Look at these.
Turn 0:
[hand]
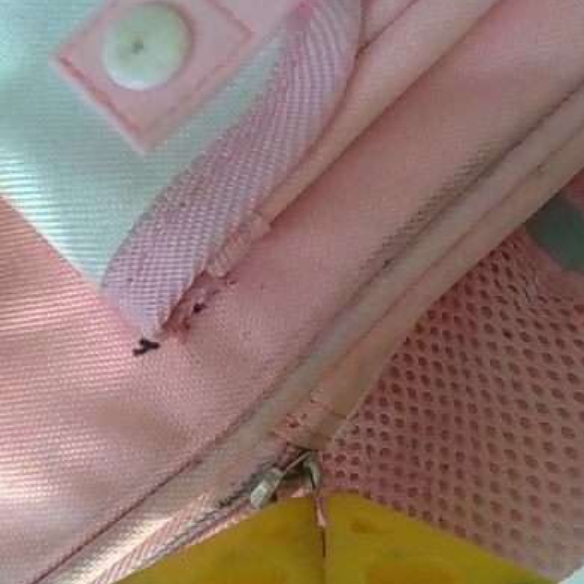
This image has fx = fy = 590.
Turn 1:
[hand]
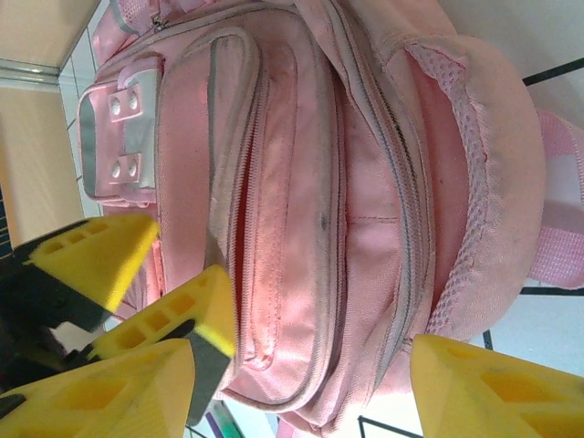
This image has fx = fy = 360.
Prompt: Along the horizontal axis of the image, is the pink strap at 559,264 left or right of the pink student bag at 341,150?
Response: right

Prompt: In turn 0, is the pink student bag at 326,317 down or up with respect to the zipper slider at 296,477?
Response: up

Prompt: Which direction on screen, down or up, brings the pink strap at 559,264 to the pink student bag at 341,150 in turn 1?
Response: up

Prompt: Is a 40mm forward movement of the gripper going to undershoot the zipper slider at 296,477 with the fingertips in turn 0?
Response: no

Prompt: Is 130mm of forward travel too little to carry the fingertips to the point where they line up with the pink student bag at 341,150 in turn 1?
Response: no

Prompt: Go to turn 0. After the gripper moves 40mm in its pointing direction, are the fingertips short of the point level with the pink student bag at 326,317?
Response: no

